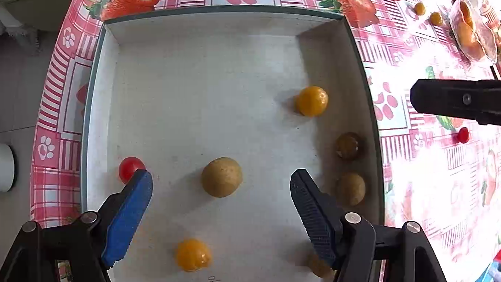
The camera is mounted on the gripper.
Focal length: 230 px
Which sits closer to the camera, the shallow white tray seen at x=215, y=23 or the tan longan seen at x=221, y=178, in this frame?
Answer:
The tan longan is in front.
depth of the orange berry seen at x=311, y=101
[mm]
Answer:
The orange berry seen at x=311, y=101 sits about 156mm away.
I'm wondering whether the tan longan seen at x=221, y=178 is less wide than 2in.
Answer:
Yes
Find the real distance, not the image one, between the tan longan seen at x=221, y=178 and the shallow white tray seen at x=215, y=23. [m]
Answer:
Straight line: 0.122m.
